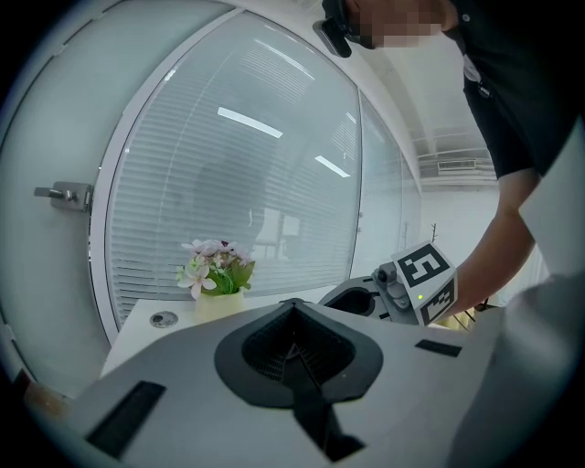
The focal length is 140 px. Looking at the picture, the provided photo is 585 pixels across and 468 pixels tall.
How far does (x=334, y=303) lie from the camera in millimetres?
193

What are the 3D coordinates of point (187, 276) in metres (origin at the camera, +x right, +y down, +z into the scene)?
(-0.196, 0.077, 0.216)

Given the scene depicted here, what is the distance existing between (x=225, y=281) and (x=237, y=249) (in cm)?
8.4

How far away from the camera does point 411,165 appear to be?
5.897 ft

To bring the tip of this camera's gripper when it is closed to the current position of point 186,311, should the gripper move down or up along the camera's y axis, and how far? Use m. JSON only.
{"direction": "down", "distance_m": 0.144}

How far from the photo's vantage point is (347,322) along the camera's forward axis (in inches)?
2.66

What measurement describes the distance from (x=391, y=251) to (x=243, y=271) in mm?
1461

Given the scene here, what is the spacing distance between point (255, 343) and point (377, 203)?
1.178m

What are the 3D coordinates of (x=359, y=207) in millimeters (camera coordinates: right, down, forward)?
(418, -171, 803)

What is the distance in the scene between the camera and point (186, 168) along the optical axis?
319 millimetres

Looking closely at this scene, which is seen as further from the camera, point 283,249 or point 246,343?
point 283,249

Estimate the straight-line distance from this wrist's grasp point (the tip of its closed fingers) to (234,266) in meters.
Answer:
0.266

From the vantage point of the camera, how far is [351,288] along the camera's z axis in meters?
0.202

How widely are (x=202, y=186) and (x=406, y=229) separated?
216.8cm

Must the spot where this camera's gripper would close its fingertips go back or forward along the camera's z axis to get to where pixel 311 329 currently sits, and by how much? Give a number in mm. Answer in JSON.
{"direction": "back", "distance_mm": 32}

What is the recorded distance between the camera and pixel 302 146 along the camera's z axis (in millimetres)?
533

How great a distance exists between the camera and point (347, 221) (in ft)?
2.472

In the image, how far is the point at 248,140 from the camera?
1.341 feet

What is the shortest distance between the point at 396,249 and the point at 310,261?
4.239ft

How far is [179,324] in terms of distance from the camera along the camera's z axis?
228mm

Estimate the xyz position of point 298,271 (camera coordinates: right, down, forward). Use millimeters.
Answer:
(25, 155, 582)

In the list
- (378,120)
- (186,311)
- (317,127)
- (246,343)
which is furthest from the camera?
(378,120)

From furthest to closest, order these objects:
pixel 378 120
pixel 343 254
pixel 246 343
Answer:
pixel 378 120, pixel 343 254, pixel 246 343

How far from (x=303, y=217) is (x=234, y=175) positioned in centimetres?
31.1

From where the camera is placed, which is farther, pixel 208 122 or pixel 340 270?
pixel 340 270

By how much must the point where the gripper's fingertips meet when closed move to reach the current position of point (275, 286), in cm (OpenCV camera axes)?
(-7.5, 14.9, 41.1)

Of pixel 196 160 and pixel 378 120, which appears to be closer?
pixel 196 160
